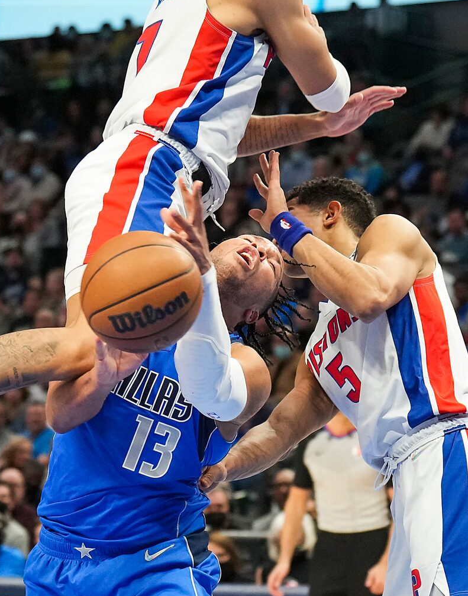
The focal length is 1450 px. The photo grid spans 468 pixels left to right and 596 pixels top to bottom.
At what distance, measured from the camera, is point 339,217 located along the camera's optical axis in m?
5.10

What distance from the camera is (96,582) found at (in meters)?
4.28

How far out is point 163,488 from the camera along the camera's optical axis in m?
4.42

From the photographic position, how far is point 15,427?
14696mm

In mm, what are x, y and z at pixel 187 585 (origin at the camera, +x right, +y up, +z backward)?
(-141, -863, -4313)

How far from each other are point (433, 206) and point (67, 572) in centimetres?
1277

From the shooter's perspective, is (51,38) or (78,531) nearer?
(78,531)

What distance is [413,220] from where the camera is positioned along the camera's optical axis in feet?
53.4

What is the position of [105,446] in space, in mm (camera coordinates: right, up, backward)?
(-396, -454, -4423)

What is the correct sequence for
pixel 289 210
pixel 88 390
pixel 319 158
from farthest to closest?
pixel 319 158
pixel 289 210
pixel 88 390

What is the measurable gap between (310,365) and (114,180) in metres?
1.01

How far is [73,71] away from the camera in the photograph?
2153 centimetres

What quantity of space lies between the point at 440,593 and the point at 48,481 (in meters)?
1.29

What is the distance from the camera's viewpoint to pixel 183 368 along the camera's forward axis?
4069 mm

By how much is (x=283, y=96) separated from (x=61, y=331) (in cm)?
1503

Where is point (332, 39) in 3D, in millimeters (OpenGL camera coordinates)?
(1287, 3358, -19130)

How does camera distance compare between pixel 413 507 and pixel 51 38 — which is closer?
pixel 413 507

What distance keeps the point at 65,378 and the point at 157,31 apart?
1293 mm

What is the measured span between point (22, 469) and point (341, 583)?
4.43 m

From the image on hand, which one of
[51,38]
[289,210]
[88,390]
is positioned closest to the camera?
[88,390]

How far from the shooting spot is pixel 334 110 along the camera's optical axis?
17.2 ft

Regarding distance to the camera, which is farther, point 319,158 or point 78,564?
point 319,158

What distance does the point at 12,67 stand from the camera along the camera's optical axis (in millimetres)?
22504
